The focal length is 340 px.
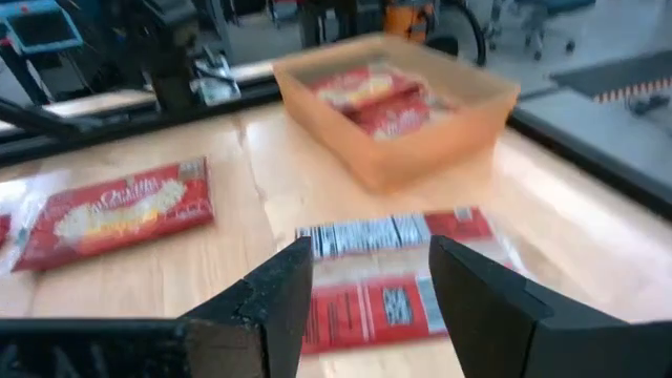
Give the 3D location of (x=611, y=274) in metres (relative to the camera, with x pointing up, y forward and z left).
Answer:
(-0.061, 0.243, -0.199)

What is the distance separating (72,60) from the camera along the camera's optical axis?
6.621 feet

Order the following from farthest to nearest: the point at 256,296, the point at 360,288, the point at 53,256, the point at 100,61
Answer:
the point at 100,61 > the point at 53,256 > the point at 360,288 > the point at 256,296

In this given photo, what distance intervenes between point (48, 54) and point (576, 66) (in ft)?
11.781

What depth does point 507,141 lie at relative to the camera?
383 mm

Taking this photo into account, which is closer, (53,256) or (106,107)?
(53,256)

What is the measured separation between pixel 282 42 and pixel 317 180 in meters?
3.279

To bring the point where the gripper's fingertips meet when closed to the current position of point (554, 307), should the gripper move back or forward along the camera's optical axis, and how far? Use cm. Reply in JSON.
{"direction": "back", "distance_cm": 4.8}

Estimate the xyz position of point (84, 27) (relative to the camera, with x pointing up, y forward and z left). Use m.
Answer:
(0.976, 2.006, 1.520)

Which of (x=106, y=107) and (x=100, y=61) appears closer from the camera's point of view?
(x=106, y=107)

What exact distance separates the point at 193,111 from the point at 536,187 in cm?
42.2

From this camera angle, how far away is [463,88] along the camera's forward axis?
410 millimetres

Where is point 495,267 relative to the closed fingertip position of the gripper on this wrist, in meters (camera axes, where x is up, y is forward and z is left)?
(0.000, -0.030, -0.027)

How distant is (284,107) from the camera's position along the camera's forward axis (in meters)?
0.482

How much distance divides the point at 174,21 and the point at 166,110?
11.7cm

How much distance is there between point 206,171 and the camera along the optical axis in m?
0.353

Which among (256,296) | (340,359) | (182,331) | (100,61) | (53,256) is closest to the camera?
(182,331)

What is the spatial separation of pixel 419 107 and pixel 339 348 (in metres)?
0.297

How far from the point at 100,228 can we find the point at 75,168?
0.506 feet

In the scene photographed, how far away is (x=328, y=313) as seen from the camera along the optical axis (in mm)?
229

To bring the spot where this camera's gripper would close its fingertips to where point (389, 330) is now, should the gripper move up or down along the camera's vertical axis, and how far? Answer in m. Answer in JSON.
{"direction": "down", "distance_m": 0.072}

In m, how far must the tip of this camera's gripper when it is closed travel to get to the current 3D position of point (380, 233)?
0.168

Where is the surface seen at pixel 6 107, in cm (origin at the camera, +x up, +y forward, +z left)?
(9.3, 37.7, 37.2)

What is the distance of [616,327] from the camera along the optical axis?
43 millimetres

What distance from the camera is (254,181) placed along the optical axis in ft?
1.167

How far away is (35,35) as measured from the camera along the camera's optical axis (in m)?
1.815

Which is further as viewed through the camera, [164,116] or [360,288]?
[164,116]
